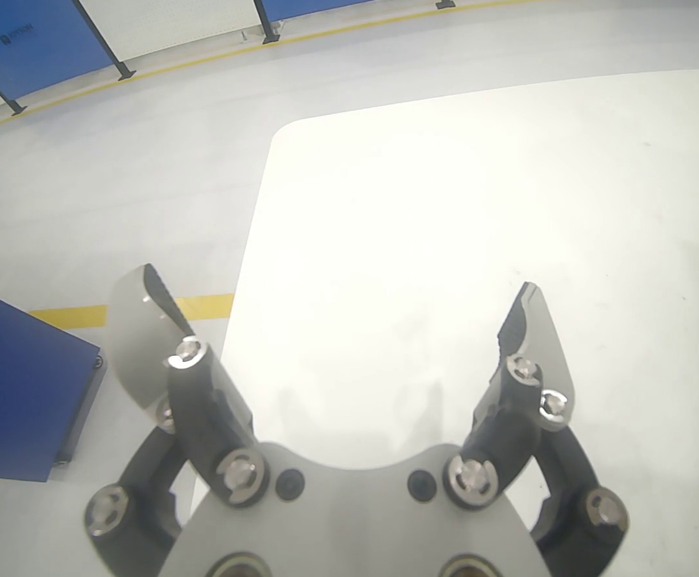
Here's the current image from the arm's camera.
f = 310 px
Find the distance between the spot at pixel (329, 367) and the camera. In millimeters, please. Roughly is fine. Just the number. 287
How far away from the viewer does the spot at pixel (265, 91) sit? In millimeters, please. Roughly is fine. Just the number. 2115
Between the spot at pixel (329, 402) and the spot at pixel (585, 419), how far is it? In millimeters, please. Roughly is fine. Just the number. 201
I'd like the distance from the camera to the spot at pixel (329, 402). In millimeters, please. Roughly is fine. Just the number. 271
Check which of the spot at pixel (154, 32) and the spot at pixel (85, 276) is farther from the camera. spot at pixel (154, 32)
